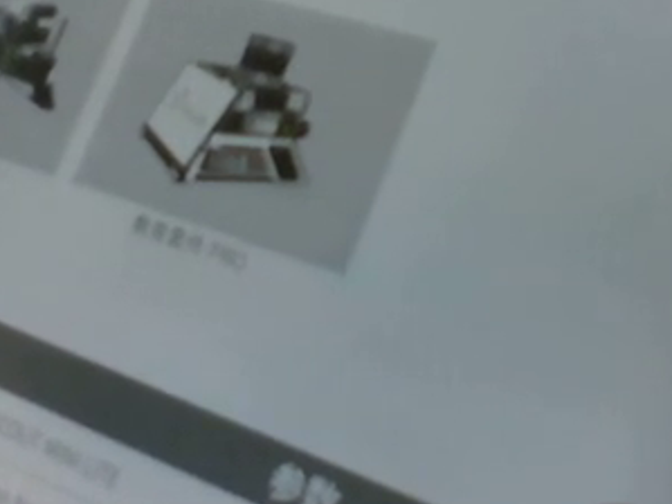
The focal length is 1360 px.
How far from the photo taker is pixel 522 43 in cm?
15.8

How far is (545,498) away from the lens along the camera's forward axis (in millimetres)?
143

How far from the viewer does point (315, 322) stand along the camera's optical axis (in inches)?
6.28

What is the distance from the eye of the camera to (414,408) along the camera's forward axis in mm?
152

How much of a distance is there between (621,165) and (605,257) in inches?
0.42

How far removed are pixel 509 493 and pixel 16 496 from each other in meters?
0.064

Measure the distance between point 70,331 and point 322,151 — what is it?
0.131ft

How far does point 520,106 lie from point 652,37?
1.7 centimetres

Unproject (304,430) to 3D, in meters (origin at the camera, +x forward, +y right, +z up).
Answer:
(0.156, -0.004, -0.020)

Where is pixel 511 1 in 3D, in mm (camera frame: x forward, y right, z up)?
(160, 21, 30)

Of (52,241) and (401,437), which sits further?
(52,241)

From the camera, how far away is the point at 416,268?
0.156 metres

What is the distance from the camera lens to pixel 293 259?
163mm

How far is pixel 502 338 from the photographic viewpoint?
15.0 centimetres

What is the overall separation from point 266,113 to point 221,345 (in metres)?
0.030

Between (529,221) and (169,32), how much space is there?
58mm

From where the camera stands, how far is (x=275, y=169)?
167mm

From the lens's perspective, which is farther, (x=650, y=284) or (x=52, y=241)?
(x=52, y=241)

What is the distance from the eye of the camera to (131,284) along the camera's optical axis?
17.2 cm

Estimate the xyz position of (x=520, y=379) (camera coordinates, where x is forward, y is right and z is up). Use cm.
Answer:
(14.8, 2.0, -1.4)
